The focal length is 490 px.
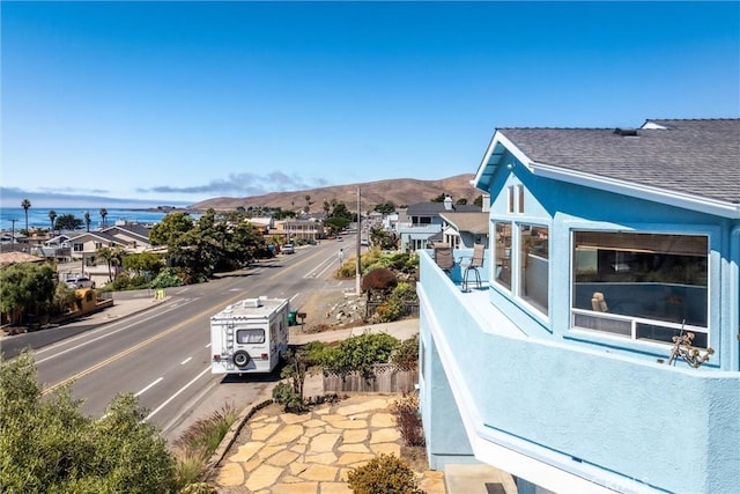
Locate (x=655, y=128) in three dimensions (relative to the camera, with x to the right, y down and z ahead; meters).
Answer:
(4.90, -2.03, 8.41)

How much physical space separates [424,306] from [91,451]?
23.9 ft

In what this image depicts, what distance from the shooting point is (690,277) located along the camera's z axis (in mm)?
5152

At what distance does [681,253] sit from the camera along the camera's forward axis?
16.9 feet

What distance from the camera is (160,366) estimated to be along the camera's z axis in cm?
2203

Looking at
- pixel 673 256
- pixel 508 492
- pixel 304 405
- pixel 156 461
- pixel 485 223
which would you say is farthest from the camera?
pixel 485 223

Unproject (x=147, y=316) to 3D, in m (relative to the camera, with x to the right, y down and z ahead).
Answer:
(-15.73, 4.90, 34.56)

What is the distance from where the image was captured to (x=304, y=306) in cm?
3625

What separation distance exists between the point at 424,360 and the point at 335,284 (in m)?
34.6

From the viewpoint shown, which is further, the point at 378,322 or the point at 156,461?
the point at 378,322

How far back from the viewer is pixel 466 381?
5.82 m

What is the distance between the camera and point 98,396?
18188 mm

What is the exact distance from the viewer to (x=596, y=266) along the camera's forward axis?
5883 millimetres

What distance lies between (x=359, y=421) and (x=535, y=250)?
30.3 ft

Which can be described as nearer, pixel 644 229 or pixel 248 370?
pixel 644 229

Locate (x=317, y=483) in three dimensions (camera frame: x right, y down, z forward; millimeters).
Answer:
(-1186, 5315, 11023)

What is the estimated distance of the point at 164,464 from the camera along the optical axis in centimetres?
762

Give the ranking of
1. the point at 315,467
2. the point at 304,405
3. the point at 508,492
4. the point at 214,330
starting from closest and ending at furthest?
the point at 508,492 < the point at 315,467 < the point at 304,405 < the point at 214,330

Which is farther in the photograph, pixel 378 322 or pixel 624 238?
pixel 378 322

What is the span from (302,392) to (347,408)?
177 centimetres

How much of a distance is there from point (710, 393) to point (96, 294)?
138 feet

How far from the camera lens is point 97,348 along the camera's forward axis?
84.5 feet

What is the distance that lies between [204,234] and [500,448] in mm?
53839
